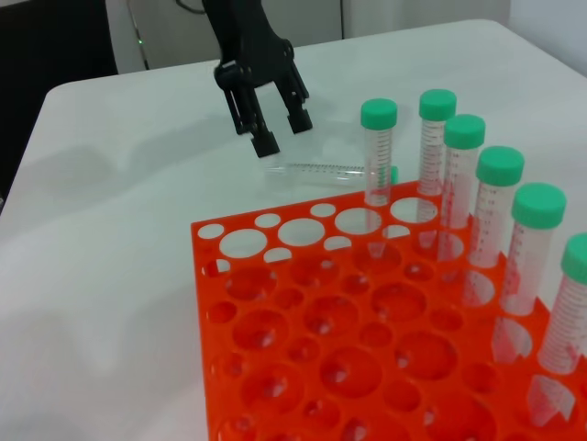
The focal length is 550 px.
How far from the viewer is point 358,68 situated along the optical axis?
0.691m

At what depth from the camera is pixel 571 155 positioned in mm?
503

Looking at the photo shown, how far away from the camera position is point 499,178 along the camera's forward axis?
0.878 ft

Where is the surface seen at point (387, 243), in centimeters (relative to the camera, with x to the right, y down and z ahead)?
(5.2, 1.3, 32.7)

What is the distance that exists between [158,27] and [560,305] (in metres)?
1.833

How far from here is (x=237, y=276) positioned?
0.316m

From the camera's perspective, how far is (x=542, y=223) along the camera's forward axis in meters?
0.240

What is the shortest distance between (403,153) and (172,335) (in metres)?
0.279

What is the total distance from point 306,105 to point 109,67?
71.3cm

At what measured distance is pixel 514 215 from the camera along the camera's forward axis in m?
0.249

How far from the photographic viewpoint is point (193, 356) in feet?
1.149

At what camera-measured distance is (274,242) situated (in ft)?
1.082

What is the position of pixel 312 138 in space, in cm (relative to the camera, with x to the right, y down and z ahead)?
(1.3, -8.5, 56.1)

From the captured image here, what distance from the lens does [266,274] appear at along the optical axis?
0.317m

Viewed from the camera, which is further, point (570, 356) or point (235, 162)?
point (235, 162)

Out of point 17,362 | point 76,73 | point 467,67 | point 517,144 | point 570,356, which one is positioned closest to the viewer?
point 570,356

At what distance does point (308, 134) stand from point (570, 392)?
378 mm

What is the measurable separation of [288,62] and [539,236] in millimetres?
291

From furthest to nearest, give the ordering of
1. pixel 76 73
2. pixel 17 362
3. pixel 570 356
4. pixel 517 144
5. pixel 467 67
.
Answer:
pixel 76 73 → pixel 467 67 → pixel 517 144 → pixel 17 362 → pixel 570 356

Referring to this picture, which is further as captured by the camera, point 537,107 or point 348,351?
point 537,107

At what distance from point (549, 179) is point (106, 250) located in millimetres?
371

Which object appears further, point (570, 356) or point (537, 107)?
point (537, 107)

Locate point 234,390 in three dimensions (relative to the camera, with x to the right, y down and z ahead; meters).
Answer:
(-0.030, 0.077, 0.257)
